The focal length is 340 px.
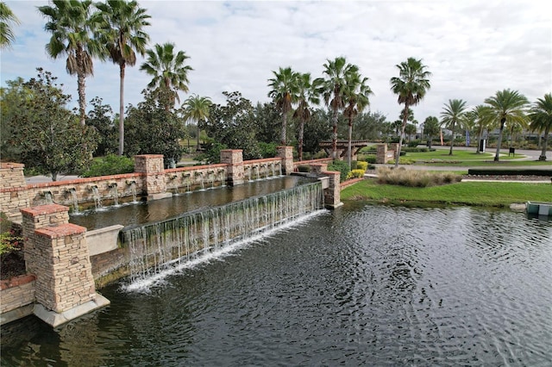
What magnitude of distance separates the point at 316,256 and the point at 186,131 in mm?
17495

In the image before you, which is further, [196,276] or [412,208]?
[412,208]

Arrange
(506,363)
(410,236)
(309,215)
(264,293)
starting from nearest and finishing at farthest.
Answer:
1. (506,363)
2. (264,293)
3. (410,236)
4. (309,215)

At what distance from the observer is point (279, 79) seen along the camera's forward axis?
111ft

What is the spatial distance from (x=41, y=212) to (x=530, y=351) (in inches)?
520

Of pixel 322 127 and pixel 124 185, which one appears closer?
pixel 124 185

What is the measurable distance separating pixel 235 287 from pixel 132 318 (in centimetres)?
318

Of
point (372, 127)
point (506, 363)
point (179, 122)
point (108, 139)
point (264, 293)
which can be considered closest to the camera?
point (506, 363)

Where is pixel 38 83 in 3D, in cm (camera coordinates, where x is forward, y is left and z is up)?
(1733, 1228, 515)

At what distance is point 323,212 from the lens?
22391 mm

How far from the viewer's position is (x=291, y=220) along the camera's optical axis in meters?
19.8

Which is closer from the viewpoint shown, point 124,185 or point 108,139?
point 124,185

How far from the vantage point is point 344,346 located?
8.20 metres

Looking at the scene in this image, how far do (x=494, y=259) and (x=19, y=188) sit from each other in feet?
62.4

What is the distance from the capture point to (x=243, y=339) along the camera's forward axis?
838 centimetres

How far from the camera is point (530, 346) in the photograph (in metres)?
8.37

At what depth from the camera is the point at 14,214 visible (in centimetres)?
1247

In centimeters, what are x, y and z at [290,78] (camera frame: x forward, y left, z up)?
(3381, -143, 1057)

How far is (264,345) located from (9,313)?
22.3 ft

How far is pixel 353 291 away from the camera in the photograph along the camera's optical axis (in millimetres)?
10992

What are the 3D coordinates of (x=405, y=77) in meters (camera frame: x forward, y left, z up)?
(34.94, -13.52, 11.10)

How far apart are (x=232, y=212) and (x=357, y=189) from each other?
15447 millimetres

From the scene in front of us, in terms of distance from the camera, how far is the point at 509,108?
41531mm
